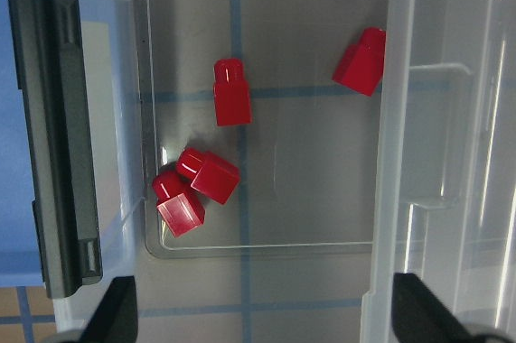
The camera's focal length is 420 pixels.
Q: How far does the hand need to go straight ahead to be even with the red block at [215, 178]?
A: ~22.3 cm.
Q: left/right distance from the fingertips to the red block at [215, 178]
A: 2.7 cm to the left.
